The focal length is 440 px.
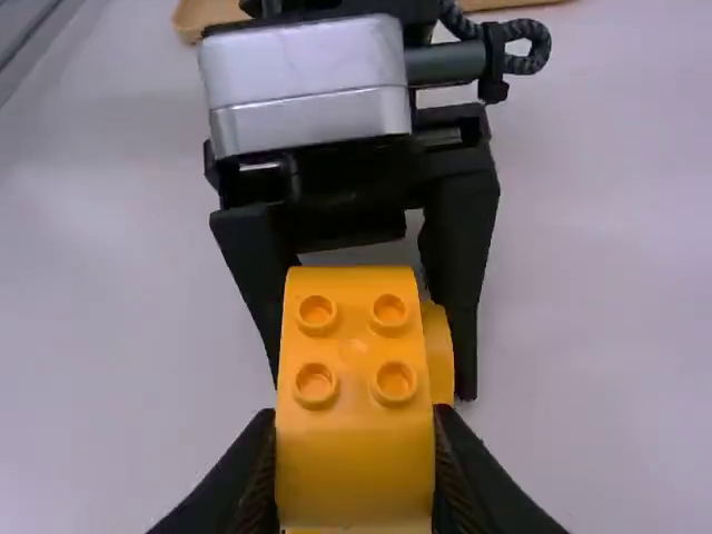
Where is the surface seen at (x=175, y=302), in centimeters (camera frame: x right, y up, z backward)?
(-8.9, -1.5, -21.2)

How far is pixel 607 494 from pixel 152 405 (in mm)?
174

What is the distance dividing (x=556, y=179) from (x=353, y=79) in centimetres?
18.7

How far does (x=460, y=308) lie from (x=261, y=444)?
0.093 metres

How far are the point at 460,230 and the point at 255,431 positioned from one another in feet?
0.303

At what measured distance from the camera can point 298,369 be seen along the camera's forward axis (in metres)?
0.089

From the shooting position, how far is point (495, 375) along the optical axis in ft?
0.573

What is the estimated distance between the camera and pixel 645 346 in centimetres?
17.6

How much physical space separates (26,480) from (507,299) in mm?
208

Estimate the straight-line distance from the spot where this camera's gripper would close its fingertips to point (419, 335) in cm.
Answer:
2.5

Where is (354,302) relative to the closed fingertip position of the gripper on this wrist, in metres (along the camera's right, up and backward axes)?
(-0.001, 0.028, -0.006)

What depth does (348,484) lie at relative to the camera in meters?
0.085

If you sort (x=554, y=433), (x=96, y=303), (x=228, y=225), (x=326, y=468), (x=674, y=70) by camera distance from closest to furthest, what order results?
1. (x=326, y=468)
2. (x=228, y=225)
3. (x=554, y=433)
4. (x=96, y=303)
5. (x=674, y=70)

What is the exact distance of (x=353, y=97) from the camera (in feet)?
0.307

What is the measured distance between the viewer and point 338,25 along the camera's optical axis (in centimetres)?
9.0

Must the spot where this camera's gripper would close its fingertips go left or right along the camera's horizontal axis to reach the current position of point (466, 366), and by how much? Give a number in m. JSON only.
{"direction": "right", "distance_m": 0.039}

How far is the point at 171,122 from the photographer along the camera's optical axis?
0.313 metres

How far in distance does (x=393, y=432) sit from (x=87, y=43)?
0.495 metres

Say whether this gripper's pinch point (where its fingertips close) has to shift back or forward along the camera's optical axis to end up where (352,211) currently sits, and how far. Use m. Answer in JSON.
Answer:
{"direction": "forward", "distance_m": 0.060}

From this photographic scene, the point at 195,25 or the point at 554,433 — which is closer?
the point at 554,433

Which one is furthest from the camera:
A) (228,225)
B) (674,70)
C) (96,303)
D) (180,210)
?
(674,70)

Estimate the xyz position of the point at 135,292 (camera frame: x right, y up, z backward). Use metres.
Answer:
(-0.112, -0.010, -0.218)

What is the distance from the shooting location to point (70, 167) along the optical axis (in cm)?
29.1

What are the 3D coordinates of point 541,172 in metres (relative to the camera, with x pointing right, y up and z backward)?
(0.104, 0.056, -0.246)

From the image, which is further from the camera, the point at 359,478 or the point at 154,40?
the point at 154,40

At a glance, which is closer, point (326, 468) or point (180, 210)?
point (326, 468)

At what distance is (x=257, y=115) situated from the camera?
3.85 inches
